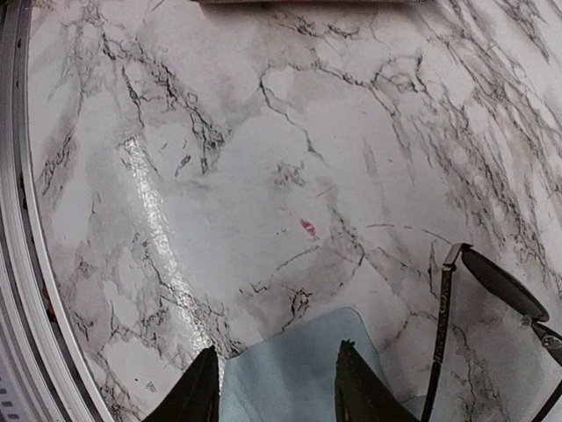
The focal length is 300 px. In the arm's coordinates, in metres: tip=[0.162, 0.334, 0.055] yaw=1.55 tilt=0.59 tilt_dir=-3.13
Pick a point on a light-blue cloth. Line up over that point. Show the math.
Light-blue cloth: at (279, 381)
Going straight down, the gripper lands at: (279, 329)
Error right in the image ≈ 0.000 m
Error up in the image ≈ -0.029 m
Image right, in the arm's axes = (cos(yaw), sin(yaw)) = (cos(1.55), sin(1.55)) = (0.021, 1.000)
Image up, in the arm's axes = (-sin(yaw), cos(yaw)) = (-1.000, 0.021)
Move = error right * image right + error up * image up = 0.000 * (0.021, 1.000) + (-0.029) * (-1.000, 0.021) = (0.029, -0.001) m
Goal = tip + move = (0.162, 0.334) + (0.029, -0.001) = (0.191, 0.333) m
Distance to move = sqrt(0.029^2 + (-0.001)^2) = 0.029 m
Lined up before the move (within 0.02 m)? 0.029 >= 0.02, so no
